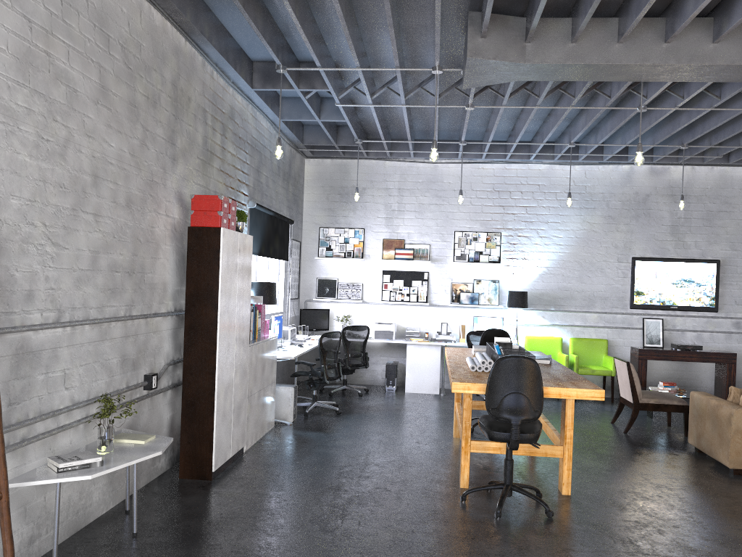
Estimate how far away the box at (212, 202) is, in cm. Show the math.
Edges: (191, 202), (229, 204)
True span ~ 31.3 cm
Span in pixels = sqrt((229 - 191)**2 + (204 - 202)**2) = 38 px
Focal length ~ 640 px
Depth = focal length * true span / span in pixels = 640 * 31.3 / 38 = 527.2 cm
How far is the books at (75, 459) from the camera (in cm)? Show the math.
Edges: (47, 465), (102, 456)
True span ~ 31.4 cm
Span in pixels = sqrt((102 - 47)**2 + (465 - 456)**2) = 56 px
Depth = focal length * true span / span in pixels = 640 * 31.4 / 56 = 358.9 cm
